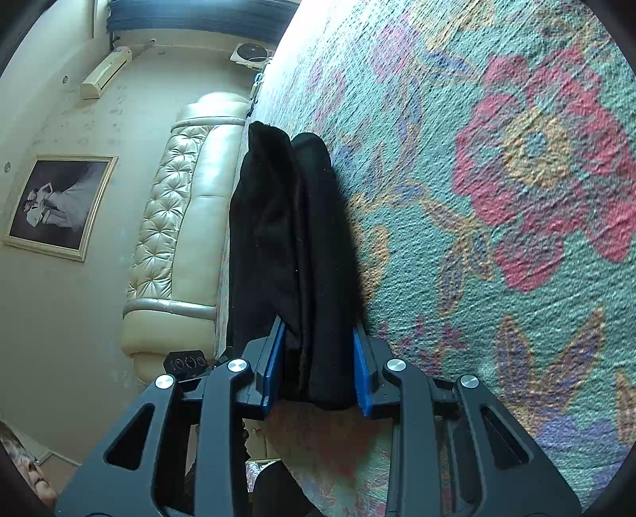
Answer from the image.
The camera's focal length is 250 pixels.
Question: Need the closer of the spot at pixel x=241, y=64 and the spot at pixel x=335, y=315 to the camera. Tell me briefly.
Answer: The spot at pixel x=335, y=315 is closest.

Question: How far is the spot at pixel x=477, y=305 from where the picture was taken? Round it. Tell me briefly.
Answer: Approximately 7 cm.

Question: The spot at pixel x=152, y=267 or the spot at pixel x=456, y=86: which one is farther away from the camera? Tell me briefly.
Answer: The farther one is the spot at pixel x=152, y=267.

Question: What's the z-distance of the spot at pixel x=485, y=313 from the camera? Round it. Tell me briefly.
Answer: 7 cm or so.

